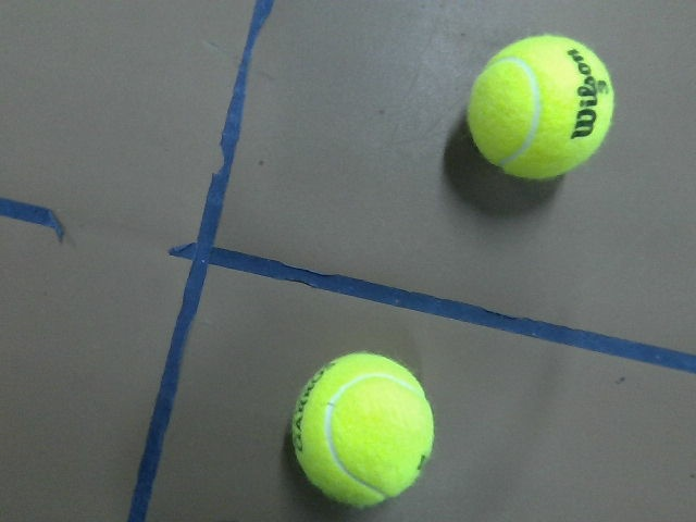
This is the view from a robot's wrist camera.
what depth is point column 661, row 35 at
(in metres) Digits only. 0.292
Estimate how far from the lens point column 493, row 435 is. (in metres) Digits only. 0.282
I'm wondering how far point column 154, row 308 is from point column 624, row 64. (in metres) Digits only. 0.305
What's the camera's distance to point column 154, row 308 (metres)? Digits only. 0.287
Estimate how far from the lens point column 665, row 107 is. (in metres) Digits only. 0.290
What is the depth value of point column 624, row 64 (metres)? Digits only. 0.291
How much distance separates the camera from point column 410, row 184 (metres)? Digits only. 0.289
